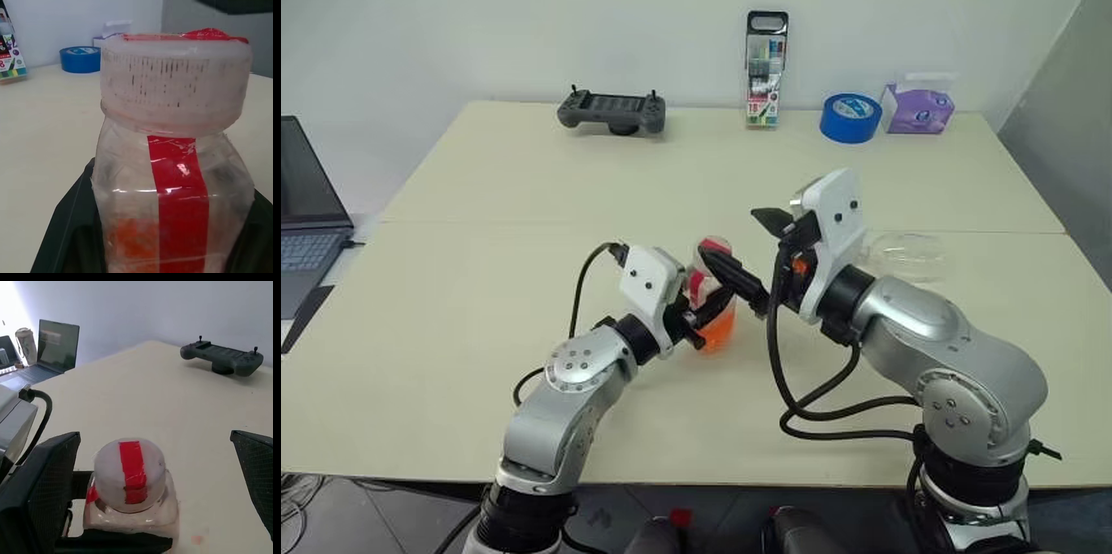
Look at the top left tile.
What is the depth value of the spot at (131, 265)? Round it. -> Somewhere near 6 cm.
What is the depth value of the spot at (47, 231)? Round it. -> Somewhere near 6 cm.
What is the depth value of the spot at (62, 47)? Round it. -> Somewhere near 65 cm.
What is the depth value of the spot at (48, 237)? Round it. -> Somewhere near 6 cm.
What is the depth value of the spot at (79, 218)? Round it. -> Somewhere near 6 cm.
